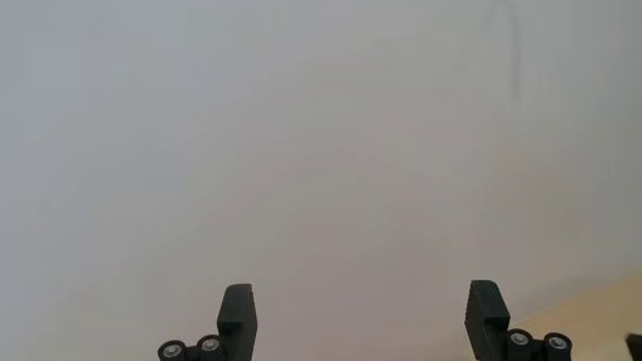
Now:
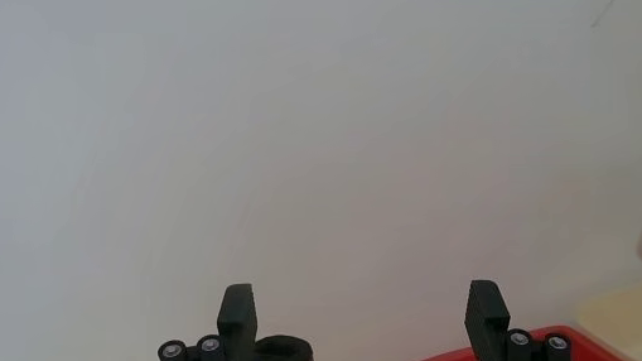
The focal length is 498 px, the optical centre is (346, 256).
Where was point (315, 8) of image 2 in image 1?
[172, 45]
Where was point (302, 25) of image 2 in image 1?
[157, 64]
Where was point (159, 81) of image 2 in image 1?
out of view
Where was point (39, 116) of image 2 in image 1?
out of view
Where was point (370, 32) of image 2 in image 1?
[236, 71]
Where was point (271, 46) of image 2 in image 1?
[122, 87]
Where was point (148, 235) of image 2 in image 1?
out of view
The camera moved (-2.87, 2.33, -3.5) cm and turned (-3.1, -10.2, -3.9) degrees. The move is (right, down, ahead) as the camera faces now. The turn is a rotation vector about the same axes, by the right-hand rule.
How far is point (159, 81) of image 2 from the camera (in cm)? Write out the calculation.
In image 1: out of view, so can't triangulate
Depth ≈ 42.0 cm
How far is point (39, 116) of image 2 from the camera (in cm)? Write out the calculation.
In image 1: out of view, so can't triangulate
Depth ≈ 40.3 cm
